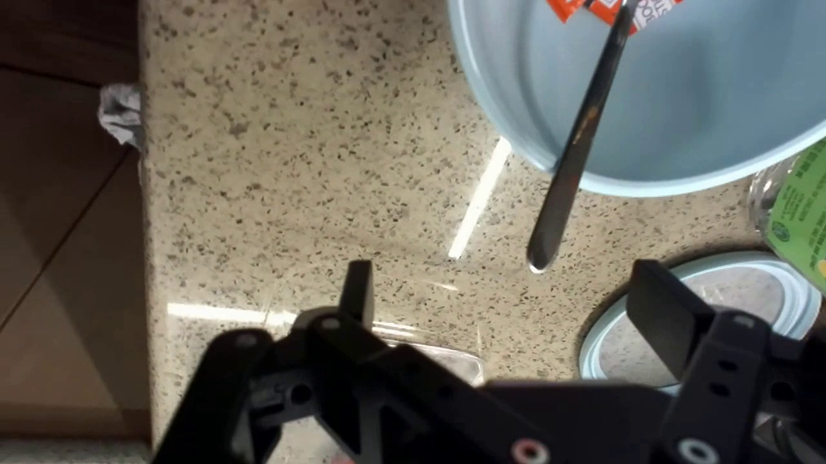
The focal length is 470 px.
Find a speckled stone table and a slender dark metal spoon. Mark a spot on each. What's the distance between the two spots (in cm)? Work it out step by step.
Speckled stone table: pixel (290, 160), depth ≈ 25.2 cm
Slender dark metal spoon: pixel (584, 126), depth ≈ 17.2 cm
Offset across the image ≈ 12.8 cm
Depth offset = 25.2 - 17.2 = 8.0 cm
Total distance = √(offset across the image² + depth offset²) = √(12.8² + 8.0²) = 15.1 cm
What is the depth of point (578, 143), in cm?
17.1
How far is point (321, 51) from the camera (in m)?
0.221
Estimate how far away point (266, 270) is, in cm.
29.6
